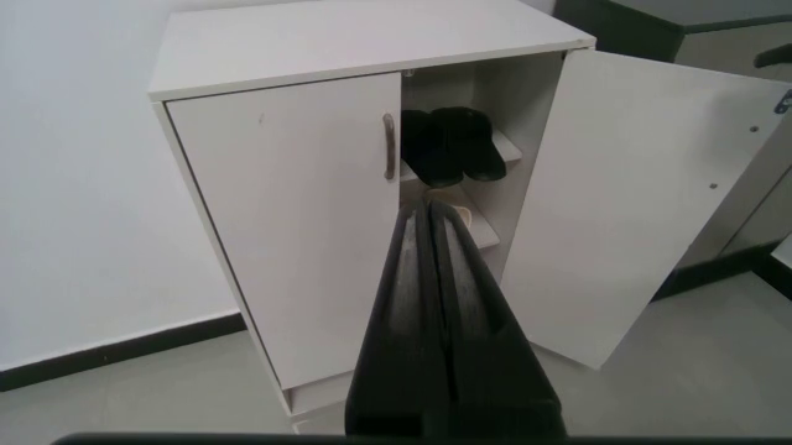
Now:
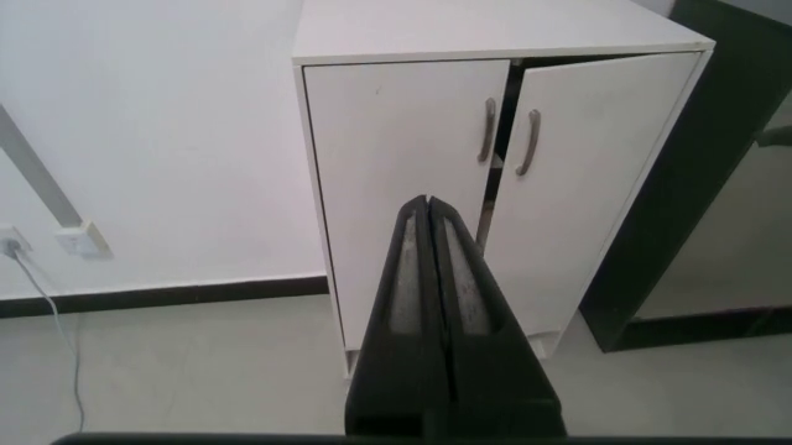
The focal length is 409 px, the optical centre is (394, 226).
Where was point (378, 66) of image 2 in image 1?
[254, 92]
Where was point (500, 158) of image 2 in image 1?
[412, 171]
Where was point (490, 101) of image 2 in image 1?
[387, 117]
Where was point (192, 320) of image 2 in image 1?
[105, 382]
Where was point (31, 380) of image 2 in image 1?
out of view
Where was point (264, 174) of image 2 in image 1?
[162, 212]
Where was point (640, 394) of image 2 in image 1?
[580, 374]
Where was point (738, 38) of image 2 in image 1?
[623, 33]
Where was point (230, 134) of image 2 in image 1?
[113, 173]
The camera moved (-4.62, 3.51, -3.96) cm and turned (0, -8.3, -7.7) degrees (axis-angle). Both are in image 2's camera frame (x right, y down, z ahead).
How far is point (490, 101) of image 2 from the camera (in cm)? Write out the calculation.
Same point in image 1: (387, 117)
Lens distortion: small
Without the rotation = (387, 117) rotated by (0, 8.3, 7.7) degrees = (461, 120)
Shift in x = 461 - 490 = -29 px
Pixels from centre = 461 - 394 = 67 px
Depth = (focal length * move right - pixels from centre * move ahead) / shift = (409 * (-4.62) - 67 * (-3.96)) / (-29) = (-1889.58 - (-265.32)) / (-29) = -1624.26 / (-29) = 56.0 cm
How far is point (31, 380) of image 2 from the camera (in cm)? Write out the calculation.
Same point in image 1: out of view, so can't triangulate
Depth ≈ 106.6 cm
